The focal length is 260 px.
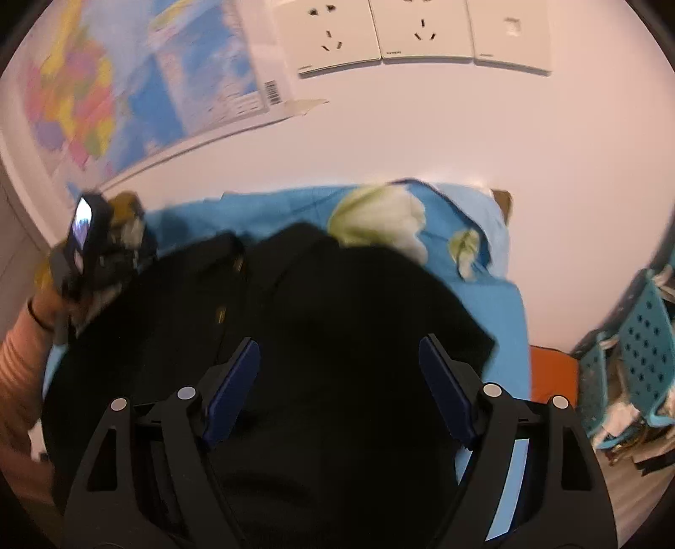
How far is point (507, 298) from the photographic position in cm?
20.2

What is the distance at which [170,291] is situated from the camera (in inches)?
10.82

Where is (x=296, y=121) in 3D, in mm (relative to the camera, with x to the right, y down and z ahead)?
(-43, -163, 248)

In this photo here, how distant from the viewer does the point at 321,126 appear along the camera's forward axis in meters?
0.25

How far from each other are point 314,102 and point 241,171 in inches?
5.62

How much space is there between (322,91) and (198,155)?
0.661 feet

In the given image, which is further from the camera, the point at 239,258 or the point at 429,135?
the point at 239,258

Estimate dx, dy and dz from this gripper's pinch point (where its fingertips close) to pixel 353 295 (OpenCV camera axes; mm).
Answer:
(12, -17, 80)

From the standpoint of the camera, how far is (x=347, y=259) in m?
0.24

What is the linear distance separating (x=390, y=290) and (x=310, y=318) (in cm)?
6.7

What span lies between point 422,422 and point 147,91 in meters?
0.48

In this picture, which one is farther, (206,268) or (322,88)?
(206,268)

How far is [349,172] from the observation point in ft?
0.94

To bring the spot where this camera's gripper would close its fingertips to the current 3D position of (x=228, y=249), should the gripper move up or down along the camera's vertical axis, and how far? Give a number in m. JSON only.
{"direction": "up", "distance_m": 0.061}

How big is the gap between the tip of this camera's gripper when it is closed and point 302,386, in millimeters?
63

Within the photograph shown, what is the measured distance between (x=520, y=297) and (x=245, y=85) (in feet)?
1.17

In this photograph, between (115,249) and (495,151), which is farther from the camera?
(115,249)

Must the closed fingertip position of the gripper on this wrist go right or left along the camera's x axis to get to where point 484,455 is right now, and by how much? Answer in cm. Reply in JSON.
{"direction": "right", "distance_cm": 3.7}

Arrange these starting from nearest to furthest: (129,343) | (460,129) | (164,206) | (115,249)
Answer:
(460,129)
(129,343)
(115,249)
(164,206)

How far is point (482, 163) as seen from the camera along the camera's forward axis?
228 millimetres

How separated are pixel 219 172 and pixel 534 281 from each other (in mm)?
499

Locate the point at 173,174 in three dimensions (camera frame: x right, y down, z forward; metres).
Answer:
(-0.262, -0.157, 0.340)

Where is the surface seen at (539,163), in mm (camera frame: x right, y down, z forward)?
(219, -116, 199)

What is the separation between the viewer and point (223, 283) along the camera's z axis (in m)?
0.25

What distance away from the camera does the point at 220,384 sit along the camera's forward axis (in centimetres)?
7.9

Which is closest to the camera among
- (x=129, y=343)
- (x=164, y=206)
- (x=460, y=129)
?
(x=460, y=129)

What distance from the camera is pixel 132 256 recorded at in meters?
0.31
